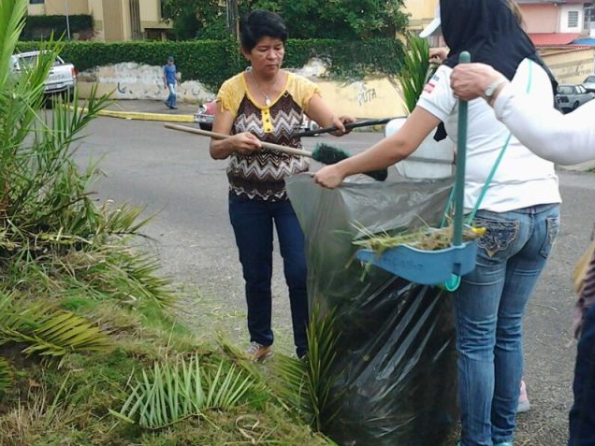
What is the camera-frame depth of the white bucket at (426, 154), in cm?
316.6
